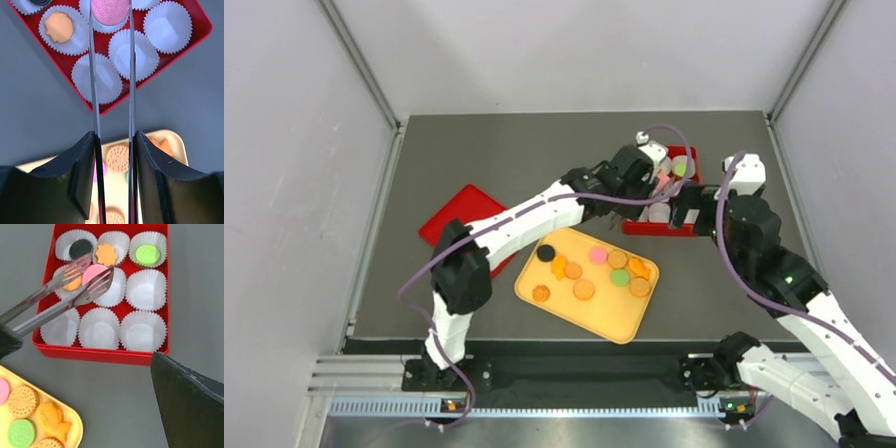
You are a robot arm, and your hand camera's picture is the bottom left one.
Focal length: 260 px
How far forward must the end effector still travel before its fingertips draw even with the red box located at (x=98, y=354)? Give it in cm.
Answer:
around 13.2 cm
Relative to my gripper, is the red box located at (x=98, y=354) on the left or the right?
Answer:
right
